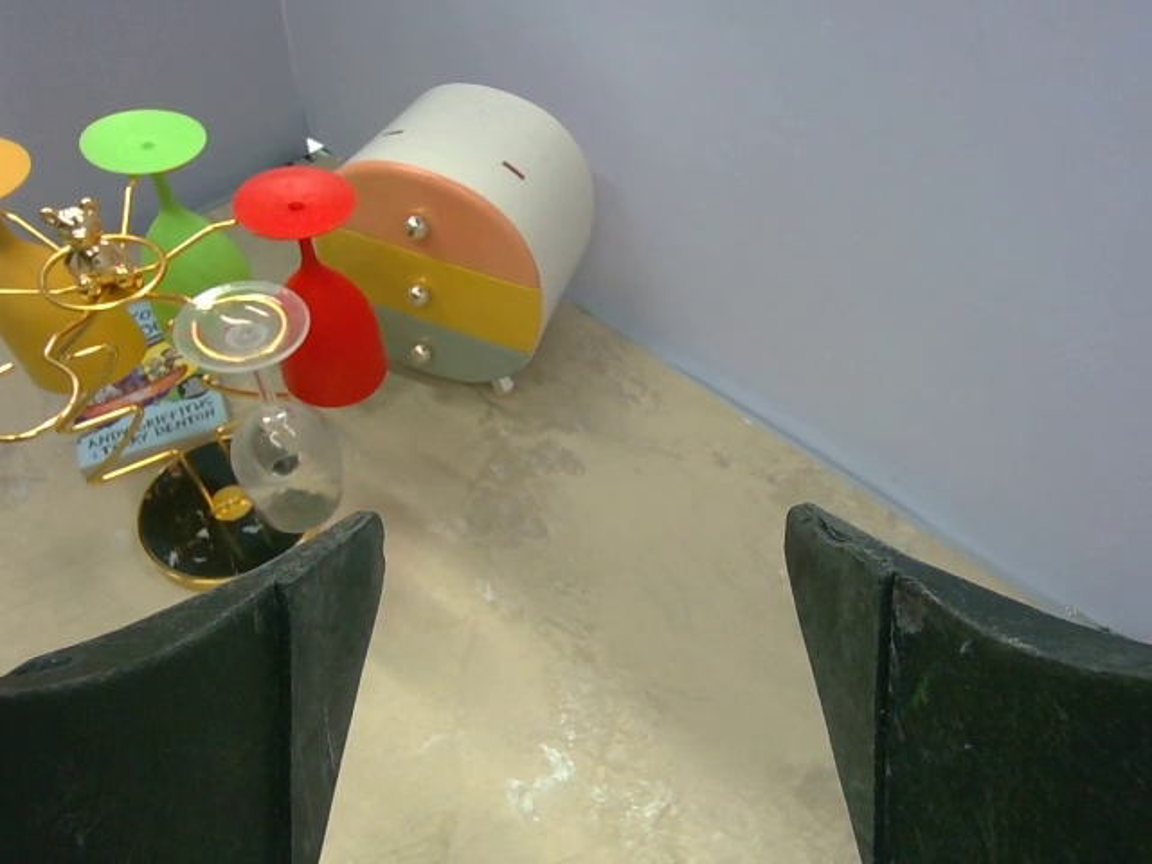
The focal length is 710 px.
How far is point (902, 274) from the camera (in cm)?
62.5
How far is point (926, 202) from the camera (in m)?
0.58
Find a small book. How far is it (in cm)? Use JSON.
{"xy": [170, 422], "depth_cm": 67.4}
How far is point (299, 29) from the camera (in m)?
0.89
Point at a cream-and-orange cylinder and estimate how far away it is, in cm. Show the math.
Position in the image: (465, 234)
Opposite edges: (339, 170), (568, 283)
Apparent size = √((568 − 339)² + (283 − 170)²) = 255 px
Real size ≈ 22.5 cm
Distance from the camera = focal length × real size ÷ apparent size = 710 × 22.5 ÷ 255 = 62.6 cm
